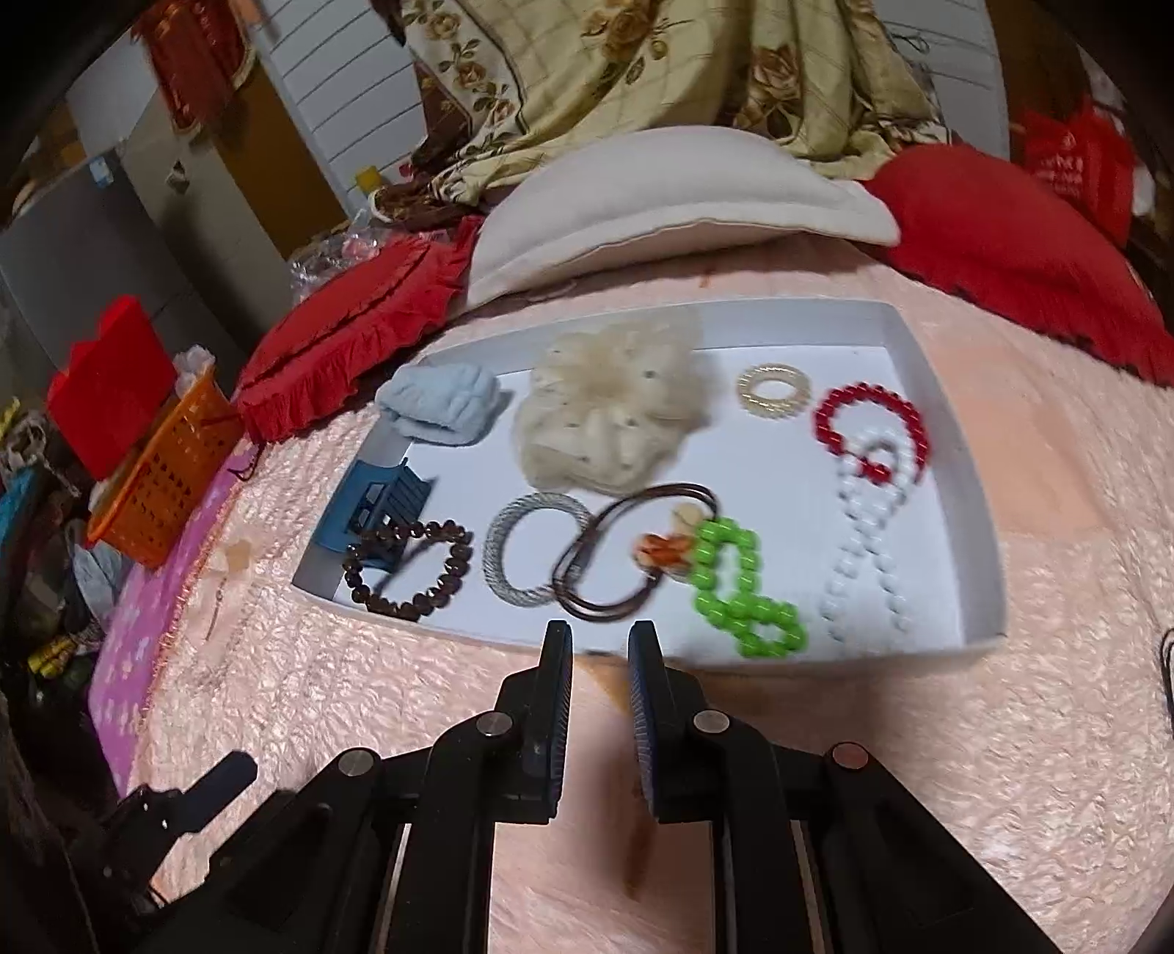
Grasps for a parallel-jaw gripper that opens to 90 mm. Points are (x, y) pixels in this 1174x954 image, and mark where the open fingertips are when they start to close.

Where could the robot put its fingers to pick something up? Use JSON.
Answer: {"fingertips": [[343, 632], [433, 511]]}

